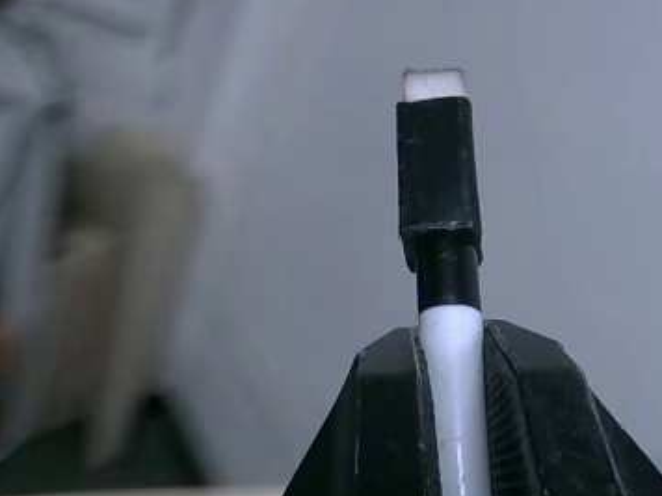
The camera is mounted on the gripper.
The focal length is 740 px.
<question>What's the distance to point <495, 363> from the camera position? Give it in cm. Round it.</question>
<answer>9 centimeters</answer>
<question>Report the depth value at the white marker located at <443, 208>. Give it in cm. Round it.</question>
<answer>11 centimeters</answer>
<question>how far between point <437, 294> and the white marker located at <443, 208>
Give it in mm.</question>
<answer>14 millimeters</answer>
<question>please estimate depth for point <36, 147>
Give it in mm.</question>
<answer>949 millimeters</answer>
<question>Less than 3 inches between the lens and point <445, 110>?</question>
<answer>no</answer>
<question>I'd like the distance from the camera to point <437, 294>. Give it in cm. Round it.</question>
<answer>10 centimeters</answer>
